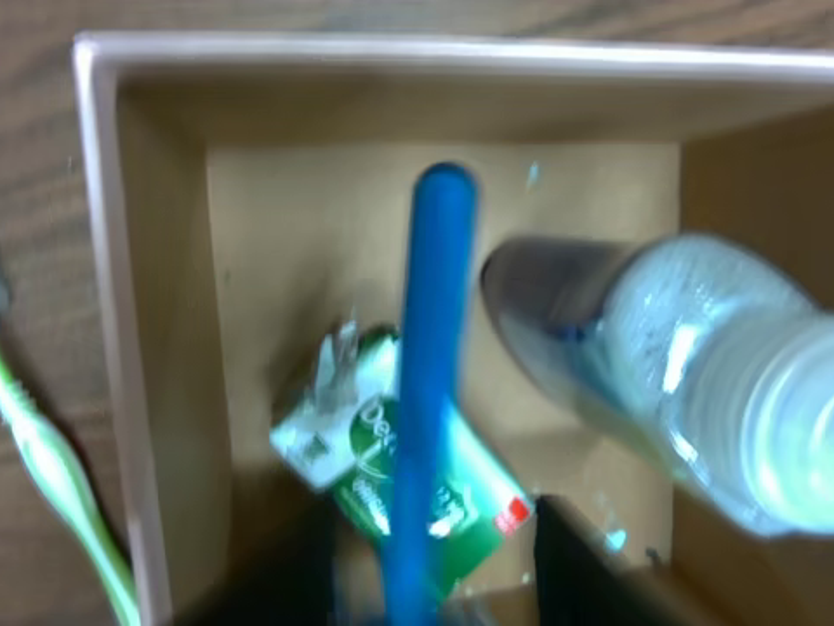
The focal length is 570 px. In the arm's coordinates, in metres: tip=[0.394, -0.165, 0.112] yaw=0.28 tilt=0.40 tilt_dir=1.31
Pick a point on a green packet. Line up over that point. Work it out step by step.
Green packet: at (334, 435)
Going straight down, the gripper lands at: (376, 388)
Error right in the image ≈ -0.014 m
Error up in the image ≈ -0.015 m
Image right, in the arm's axes = (cos(yaw), sin(yaw)) = (cos(0.28), sin(0.28)) = (0.961, 0.276)
Image up, in the arm's axes = (-sin(yaw), cos(yaw)) = (-0.276, 0.961)
Move = error right · image right + error up · image up = -0.014 · (0.961, 0.276) + (-0.015) · (-0.276, 0.961) = (-0.009, -0.018) m
Goal = tip + move = (0.394, -0.165) + (-0.009, -0.018) = (0.385, -0.183) m
Length of the move = √((-0.009)² + (-0.018)²) = 0.02012 m
Lined up before moving (within 0.02 m)? 0.02012 ≥ 0.02, so no
